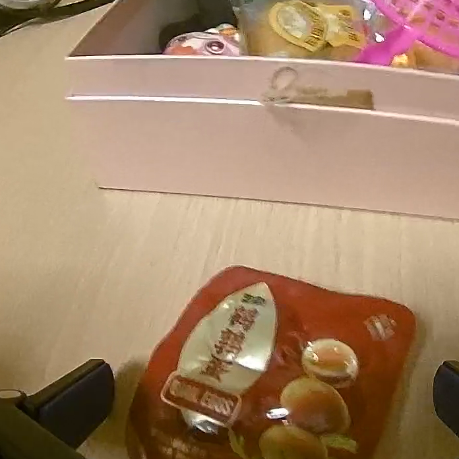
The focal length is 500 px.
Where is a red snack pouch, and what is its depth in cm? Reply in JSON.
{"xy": [275, 384], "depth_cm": 13.8}
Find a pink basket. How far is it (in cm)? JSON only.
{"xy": [430, 0], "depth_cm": 21.7}
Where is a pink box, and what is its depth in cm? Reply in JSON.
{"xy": [318, 146], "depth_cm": 17.9}
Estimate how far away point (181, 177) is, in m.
0.201
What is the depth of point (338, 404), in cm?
13.5
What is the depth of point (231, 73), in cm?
16.1
